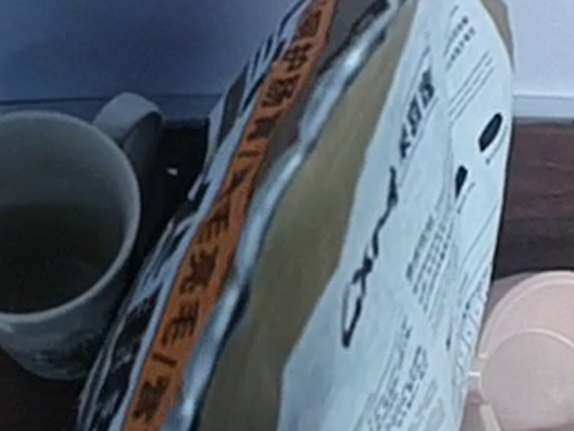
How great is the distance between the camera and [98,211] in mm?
330

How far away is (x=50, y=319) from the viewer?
249mm

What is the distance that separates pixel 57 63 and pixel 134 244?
21.5cm

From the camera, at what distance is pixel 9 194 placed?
31.2cm

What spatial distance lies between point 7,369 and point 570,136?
435 millimetres

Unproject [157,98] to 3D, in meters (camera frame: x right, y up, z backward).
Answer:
(-0.089, 0.080, -0.470)

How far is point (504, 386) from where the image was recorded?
0.41m

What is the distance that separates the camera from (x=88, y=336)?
0.29 meters

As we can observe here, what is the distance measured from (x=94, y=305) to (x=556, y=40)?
15.31 inches

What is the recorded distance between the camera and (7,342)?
0.903 ft

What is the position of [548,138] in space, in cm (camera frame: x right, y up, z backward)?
(20.1, 6.0, -51.2)

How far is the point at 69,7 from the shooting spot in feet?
1.27

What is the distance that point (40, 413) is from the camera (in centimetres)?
35.8

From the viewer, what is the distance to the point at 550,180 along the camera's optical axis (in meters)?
0.49

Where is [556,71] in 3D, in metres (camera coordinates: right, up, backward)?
(0.212, 0.113, -0.516)
